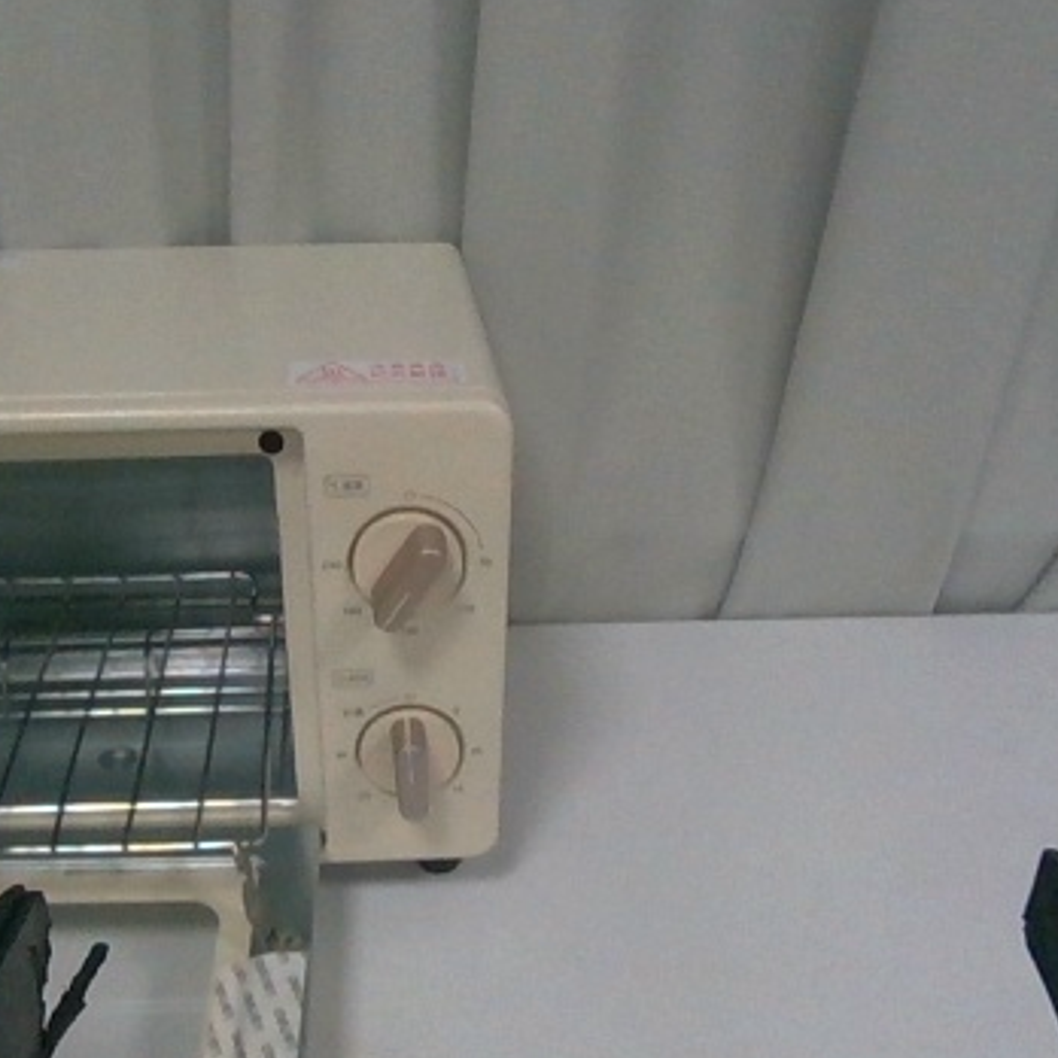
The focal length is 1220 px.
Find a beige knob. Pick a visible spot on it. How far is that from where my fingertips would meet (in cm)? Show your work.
Where the fingertips would meet: at (488, 894), depth: about 10.0 cm
Beige knob: at (408, 560), depth: about 34.6 cm
Forward = object depth - fingertip depth = 34.6 - 10.0 = 24.6 cm
Right of the fingertips: about -0.4 cm
Down from the fingertips: about -4.0 cm
Distance = sqrt(forward^2 + right^2 + down^2) = sqrt(24.6^2 + (-0.4)^2 + (-4.0)^2) = 24.9 cm
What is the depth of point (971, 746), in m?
0.555
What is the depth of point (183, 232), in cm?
48.1
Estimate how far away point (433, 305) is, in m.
0.426
